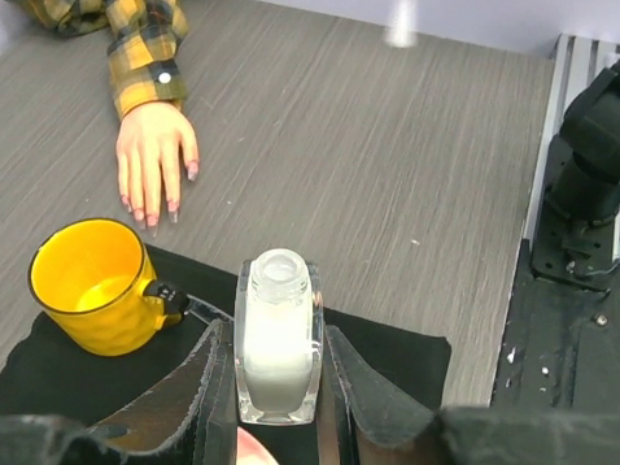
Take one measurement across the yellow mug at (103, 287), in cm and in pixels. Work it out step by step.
Actual size ≈ 11.3 cm
Edge pixels: (57, 231), (146, 341)
Apparent size = √((146 - 57)² + (341 - 231)²) = 141 px
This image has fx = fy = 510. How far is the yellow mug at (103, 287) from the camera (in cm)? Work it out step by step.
Distance = focal length × actual size / apparent size = 510 × 11.3 / 141 = 40.9 cm
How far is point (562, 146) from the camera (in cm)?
55.3
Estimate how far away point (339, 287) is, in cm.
47.0
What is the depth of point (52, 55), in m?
0.683
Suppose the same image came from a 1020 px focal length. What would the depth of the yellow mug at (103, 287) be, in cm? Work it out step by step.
Distance = focal length × actual size / apparent size = 1020 × 11.3 / 141 = 81.7 cm
